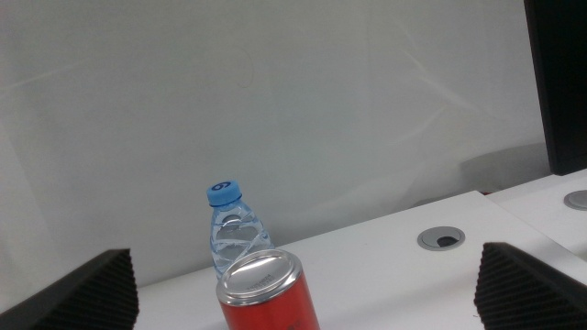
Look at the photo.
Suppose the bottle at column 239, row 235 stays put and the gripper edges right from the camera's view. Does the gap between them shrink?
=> No.
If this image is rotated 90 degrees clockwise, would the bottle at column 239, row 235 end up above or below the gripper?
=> Above.
